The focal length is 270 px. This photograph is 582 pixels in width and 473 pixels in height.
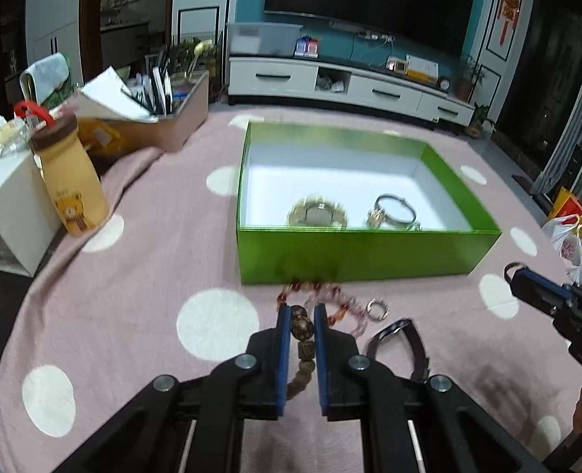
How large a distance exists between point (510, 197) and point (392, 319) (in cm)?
48.0

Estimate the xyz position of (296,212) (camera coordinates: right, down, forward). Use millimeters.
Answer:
(6, -25, 280)

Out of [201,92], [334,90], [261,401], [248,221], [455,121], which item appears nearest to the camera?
[261,401]

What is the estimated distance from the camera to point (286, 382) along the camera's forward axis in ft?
0.243

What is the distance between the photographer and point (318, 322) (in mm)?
103

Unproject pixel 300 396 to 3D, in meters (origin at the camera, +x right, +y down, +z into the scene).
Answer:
(0.006, 0.120, 0.174)

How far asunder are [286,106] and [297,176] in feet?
5.362

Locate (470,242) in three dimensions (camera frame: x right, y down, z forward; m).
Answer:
(0.182, 0.005, 0.226)

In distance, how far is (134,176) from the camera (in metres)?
0.327

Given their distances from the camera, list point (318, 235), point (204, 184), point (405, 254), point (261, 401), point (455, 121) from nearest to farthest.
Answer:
point (261, 401)
point (318, 235)
point (405, 254)
point (204, 184)
point (455, 121)

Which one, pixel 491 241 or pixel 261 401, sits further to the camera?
pixel 491 241

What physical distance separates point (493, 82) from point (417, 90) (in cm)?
113.4

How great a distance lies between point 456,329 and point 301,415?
0.176 metres

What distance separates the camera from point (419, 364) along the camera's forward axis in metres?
0.186

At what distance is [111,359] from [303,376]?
0.170 meters

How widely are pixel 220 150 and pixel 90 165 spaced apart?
0.213m

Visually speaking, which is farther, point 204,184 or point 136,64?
point 136,64

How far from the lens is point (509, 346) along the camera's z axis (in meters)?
0.204

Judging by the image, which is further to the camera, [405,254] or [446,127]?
[446,127]

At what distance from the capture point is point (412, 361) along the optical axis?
0.198 metres

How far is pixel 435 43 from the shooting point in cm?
152.3

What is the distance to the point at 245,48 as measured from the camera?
4.661ft

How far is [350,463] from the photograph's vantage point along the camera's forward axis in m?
0.137
